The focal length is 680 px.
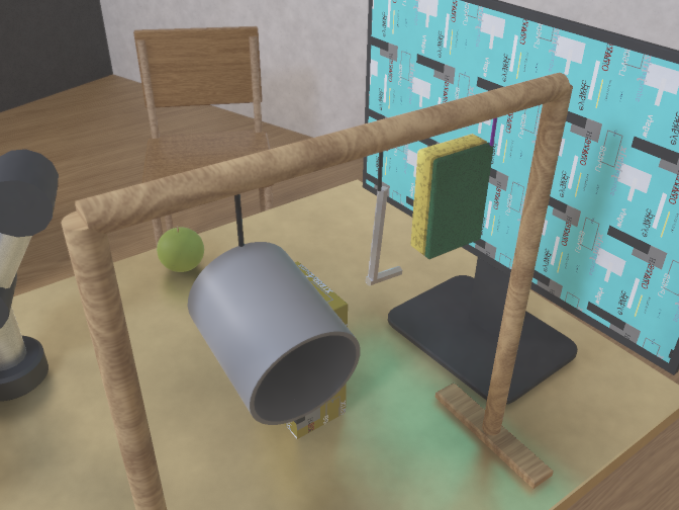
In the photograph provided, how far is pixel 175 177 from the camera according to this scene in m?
0.39

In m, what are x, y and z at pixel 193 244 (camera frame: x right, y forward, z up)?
(-0.216, 1.009, 0.016)

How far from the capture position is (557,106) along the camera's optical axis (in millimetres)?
543

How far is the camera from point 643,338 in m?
0.70

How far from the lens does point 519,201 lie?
2.545 feet

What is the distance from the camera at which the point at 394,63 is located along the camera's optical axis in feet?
2.83

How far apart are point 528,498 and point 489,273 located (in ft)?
0.93

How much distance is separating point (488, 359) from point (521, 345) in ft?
0.18

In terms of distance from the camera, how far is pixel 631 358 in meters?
0.89

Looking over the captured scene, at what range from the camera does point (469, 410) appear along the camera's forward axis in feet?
2.61

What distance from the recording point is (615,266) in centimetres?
70.1

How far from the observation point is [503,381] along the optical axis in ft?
2.35

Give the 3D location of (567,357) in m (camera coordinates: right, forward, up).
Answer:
(0.296, 0.874, -0.133)

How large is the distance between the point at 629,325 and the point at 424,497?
11.15 inches

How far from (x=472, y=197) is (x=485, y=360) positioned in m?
0.38

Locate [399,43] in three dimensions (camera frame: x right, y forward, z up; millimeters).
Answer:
(75, 844, 264)
